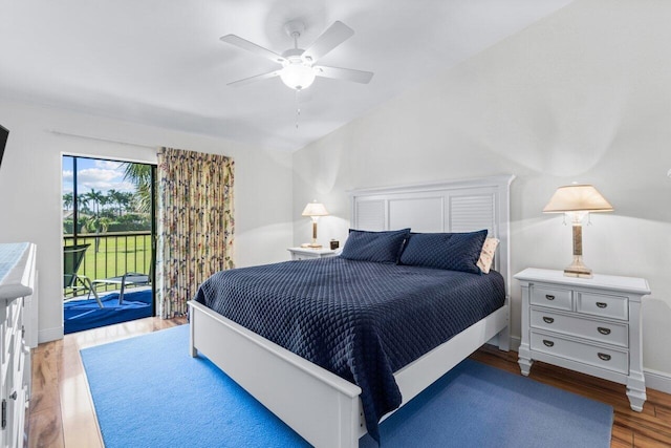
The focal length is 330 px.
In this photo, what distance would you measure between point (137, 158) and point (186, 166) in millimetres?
516

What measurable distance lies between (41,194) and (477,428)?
13.6 feet

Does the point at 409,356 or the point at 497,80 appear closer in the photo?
the point at 409,356

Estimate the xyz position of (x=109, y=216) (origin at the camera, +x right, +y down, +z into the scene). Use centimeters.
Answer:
(-369, -12, 539)

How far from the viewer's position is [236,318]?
2.29 meters

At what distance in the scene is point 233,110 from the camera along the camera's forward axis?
3.75m

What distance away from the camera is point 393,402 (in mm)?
1488

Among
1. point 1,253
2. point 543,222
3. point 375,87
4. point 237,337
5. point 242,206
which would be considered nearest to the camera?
point 1,253

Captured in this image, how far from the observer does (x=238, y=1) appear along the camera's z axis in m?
2.19

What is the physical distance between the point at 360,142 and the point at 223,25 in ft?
7.63

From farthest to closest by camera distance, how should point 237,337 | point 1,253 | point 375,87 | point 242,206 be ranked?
1. point 242,206
2. point 375,87
3. point 237,337
4. point 1,253

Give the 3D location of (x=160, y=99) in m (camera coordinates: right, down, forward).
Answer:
(-1.74, -1.24, 3.29)

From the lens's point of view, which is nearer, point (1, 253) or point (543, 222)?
point (1, 253)

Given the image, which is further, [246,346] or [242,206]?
[242,206]

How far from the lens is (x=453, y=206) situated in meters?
3.40

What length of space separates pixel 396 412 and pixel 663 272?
2122 mm

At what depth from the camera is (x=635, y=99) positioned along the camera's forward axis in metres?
2.40

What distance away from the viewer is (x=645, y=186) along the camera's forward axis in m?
2.37

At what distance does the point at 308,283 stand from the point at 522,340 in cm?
173

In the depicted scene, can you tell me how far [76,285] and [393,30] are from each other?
5548 mm

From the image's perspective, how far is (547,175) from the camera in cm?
282

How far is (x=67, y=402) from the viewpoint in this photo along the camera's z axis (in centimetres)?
218

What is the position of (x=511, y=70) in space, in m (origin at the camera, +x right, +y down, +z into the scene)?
(1.60, -1.39, 3.00)
